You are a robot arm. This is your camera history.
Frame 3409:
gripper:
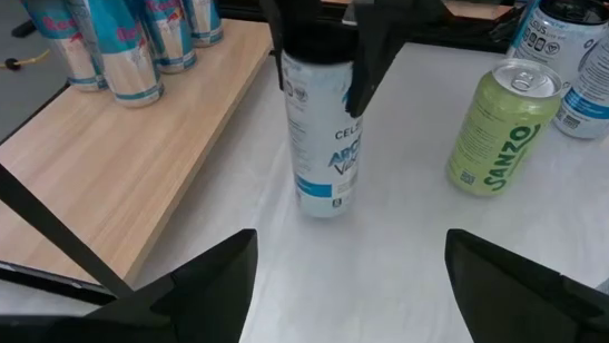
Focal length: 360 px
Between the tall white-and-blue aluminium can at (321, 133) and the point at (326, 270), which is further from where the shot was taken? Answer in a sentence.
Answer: The point at (326, 270) is more distant.
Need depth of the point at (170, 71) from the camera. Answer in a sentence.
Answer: That's 42.3 cm.
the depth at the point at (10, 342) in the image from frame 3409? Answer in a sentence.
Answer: It's about 3.7 cm away.
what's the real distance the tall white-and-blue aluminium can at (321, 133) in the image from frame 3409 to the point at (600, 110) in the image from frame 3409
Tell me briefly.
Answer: About 32.9 cm.
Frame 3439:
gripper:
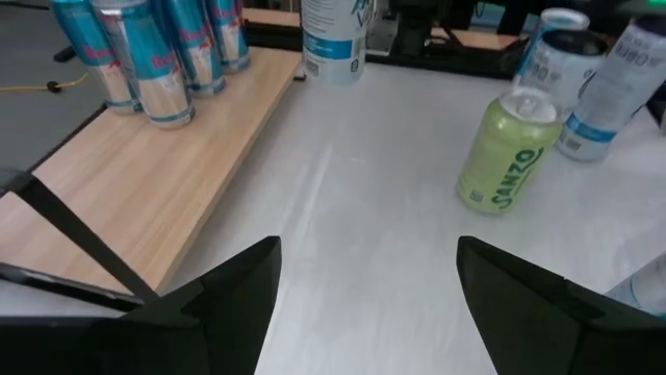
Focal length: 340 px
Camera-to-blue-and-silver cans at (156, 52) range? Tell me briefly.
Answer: Roughly 32.5 cm.
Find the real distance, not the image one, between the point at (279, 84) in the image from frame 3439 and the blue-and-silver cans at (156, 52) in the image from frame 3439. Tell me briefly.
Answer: ~15.4 cm
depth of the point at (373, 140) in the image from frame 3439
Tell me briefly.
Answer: Roughly 44.2 cm from the viewpoint.
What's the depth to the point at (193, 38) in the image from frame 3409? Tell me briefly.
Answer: Approximately 45.3 cm.
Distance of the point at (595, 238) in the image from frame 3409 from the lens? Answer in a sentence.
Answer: The depth is 32.1 cm.
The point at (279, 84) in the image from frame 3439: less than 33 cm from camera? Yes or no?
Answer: No
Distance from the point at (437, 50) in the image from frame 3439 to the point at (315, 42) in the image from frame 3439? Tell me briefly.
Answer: Estimated: 36.8 cm.
